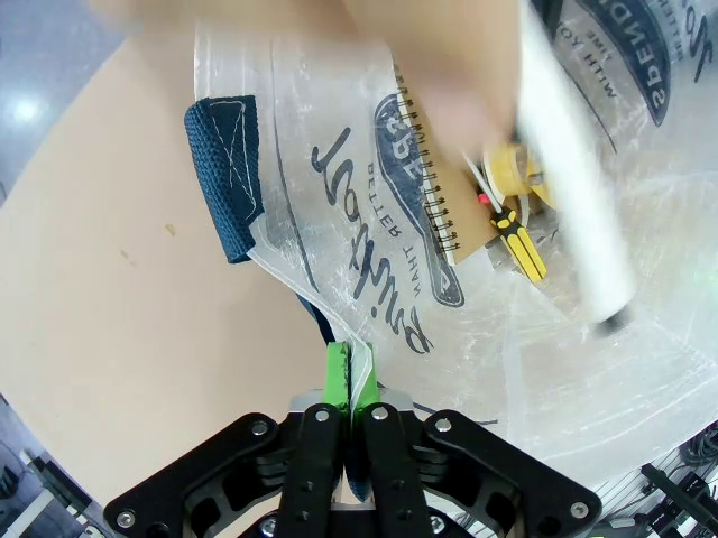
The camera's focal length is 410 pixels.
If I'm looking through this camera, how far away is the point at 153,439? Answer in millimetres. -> approx. 393 millimetres
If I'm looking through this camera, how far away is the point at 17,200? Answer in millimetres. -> approx. 343 millimetres
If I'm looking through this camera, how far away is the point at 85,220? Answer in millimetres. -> approx. 350 millimetres
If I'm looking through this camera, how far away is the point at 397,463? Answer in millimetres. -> approx. 90 millimetres
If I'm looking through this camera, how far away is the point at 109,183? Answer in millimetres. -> approx. 344 millimetres
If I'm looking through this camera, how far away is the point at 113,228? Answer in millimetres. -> approx. 352 millimetres
